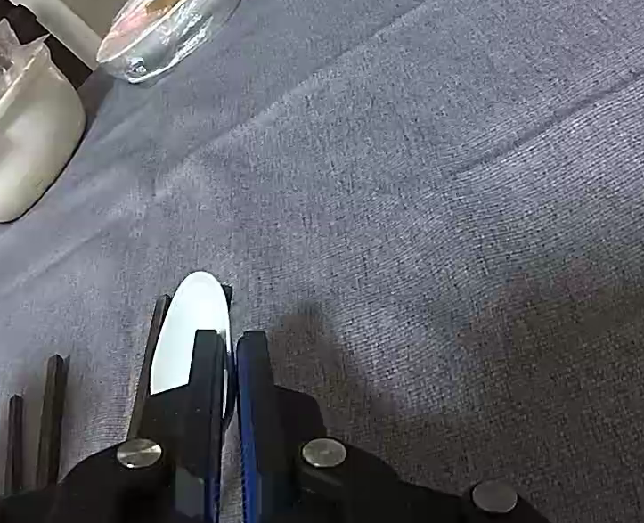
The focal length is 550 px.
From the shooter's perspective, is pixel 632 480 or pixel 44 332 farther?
pixel 44 332

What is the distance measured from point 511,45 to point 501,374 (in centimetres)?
12.3

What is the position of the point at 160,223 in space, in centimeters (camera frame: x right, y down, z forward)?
(-8.0, -1.9, 26.6)

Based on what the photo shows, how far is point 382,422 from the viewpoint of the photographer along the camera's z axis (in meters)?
0.138

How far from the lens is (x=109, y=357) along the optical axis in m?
0.226

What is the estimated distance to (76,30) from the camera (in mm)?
1507

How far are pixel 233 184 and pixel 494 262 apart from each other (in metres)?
0.138

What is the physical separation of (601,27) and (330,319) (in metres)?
0.136

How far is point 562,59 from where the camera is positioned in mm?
165

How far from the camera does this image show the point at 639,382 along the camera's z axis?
0.340 ft

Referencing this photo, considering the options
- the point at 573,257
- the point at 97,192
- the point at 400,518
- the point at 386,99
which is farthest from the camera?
the point at 97,192

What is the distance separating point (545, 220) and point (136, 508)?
0.120 m

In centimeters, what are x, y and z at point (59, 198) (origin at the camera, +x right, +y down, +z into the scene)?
(-20.2, -4.7, 38.7)

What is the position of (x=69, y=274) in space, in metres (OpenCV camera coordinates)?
(-0.147, 0.010, 0.297)

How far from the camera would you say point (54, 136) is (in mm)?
420

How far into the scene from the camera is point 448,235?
15.9cm

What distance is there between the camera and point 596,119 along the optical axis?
0.477 feet

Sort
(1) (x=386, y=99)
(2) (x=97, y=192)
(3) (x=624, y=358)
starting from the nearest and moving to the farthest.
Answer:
(3) (x=624, y=358) < (1) (x=386, y=99) < (2) (x=97, y=192)

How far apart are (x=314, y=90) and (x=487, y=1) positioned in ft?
0.299

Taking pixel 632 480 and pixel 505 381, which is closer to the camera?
pixel 632 480

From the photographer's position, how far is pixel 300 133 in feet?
0.774

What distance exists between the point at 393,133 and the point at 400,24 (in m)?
0.073

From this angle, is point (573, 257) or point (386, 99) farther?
point (386, 99)
